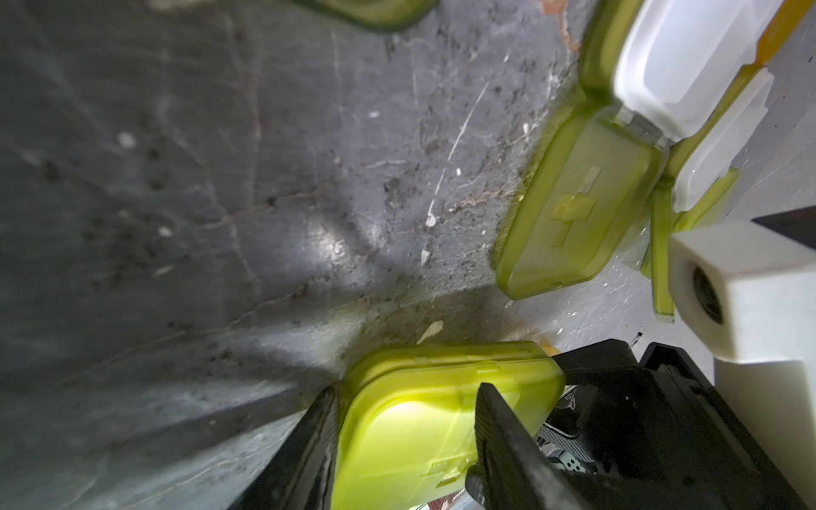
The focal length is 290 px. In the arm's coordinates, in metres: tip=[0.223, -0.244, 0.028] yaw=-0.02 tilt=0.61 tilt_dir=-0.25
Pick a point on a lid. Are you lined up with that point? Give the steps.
Lid: pixel (419, 423)
Going straight down, the gripper lands at: (407, 405)
Offset right in the picture ≈ 0.001 m
Offset up in the picture ≈ -0.004 m
Picture right, in the arm's axes = (cos(yaw), sin(yaw)) = (cos(-0.02), sin(-0.02)) = (1.000, -0.020)
Picture up, in the arm's axes = (-sin(yaw), cos(yaw)) = (0.020, 1.000)
Move = offset right × picture right + offset up × picture up = 0.001 × (1.000, -0.020) + (-0.004) × (0.020, 1.000) = (0.001, -0.004) m
Target = tip + move = (0.223, -0.244) + (0.001, -0.004) = (0.224, -0.248) m
Distance to move = √(0.001² + (-0.004)²) = 0.004 m
Lined up (within 0.02 m)? 0.004 < 0.02, so yes
